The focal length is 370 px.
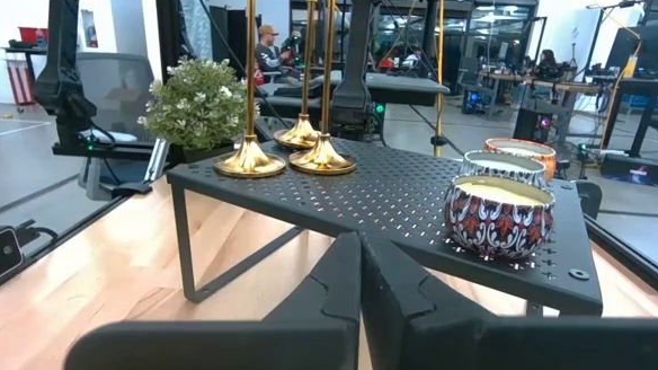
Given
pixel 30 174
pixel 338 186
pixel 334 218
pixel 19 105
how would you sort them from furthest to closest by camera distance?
pixel 19 105
pixel 30 174
pixel 338 186
pixel 334 218

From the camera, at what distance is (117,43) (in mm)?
4201

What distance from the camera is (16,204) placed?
7.921 ft

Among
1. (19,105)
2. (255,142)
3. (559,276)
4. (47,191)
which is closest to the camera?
(559,276)

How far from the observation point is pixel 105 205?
0.563 meters

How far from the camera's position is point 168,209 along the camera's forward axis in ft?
1.853

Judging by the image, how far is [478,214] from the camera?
20.4 centimetres

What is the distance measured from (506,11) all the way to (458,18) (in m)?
0.573

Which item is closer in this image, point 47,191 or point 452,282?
point 452,282

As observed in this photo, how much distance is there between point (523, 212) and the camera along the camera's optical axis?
0.194 m

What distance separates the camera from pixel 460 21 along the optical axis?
15.467 feet

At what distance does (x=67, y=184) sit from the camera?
2.798 metres

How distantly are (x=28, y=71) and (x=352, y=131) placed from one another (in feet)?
20.115

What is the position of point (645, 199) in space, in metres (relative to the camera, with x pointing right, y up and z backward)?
(2.772, -0.123, -3.197)

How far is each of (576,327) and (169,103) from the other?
60.4 cm

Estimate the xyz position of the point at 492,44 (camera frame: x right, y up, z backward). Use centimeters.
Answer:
(207.3, 177.3, -459.2)

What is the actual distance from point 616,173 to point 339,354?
14.814 ft

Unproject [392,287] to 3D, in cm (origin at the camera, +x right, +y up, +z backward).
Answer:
(1.3, -2.0, -7.3)

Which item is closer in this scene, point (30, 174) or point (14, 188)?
point (14, 188)

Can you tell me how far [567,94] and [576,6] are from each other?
38.41 inches

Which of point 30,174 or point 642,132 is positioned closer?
point 30,174

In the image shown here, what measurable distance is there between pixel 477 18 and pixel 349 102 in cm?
469.9

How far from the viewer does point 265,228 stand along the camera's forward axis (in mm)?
523
